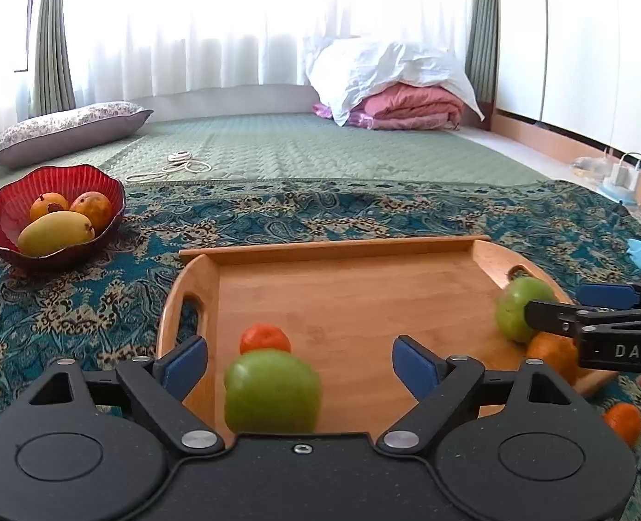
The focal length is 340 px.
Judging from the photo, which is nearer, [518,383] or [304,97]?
[518,383]

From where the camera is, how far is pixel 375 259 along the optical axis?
0.387m

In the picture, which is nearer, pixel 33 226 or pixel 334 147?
pixel 33 226

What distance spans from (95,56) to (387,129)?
56.57 inches

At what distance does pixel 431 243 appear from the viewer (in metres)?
0.402

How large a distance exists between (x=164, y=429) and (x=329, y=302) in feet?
0.856

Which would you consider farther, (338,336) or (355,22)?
(355,22)

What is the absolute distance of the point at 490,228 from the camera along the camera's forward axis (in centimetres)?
48.4

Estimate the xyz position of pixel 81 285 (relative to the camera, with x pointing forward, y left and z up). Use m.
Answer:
(0.314, 0.263, -0.028)

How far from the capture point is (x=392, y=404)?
221 mm

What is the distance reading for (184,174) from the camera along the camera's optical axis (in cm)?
67.6

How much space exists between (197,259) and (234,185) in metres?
0.313

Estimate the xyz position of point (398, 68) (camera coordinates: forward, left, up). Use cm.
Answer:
(125.8, -33.5, 79.9)

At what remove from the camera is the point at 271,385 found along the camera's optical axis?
16.7 cm

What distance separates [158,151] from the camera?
0.898 m

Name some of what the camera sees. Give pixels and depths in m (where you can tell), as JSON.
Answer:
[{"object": "red bowl", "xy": [9, 209], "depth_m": 0.332}, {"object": "loose tangerine", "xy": [625, 422]}, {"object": "pillow", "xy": [69, 127], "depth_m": 0.925}, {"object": "small tangerine", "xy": [265, 338], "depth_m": 0.231}, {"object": "green apple", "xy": [271, 397], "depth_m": 0.165}, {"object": "wooden tray", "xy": [350, 288], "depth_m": 0.337}]

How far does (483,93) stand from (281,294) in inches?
70.45

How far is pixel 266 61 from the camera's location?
141.8 cm
